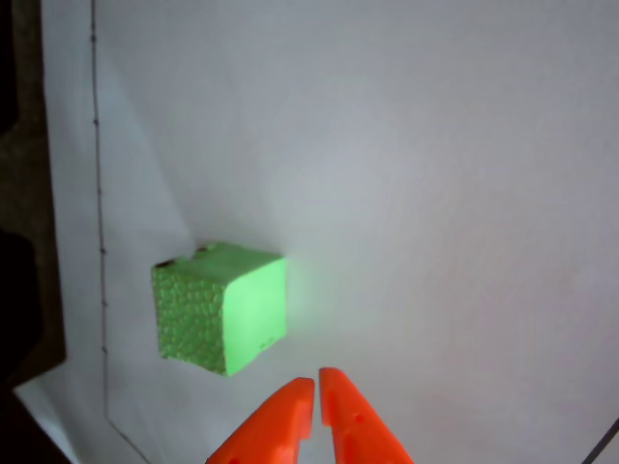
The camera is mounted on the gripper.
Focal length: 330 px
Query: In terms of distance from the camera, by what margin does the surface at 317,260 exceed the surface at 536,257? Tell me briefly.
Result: The gap is 0.038 metres.
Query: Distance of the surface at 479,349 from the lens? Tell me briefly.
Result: I'd estimate 0.102 metres.
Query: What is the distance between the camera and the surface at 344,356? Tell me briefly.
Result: I'd say 0.129 metres.
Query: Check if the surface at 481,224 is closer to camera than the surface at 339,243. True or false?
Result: True
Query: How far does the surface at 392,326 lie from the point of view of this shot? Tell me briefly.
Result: That's 0.116 metres.
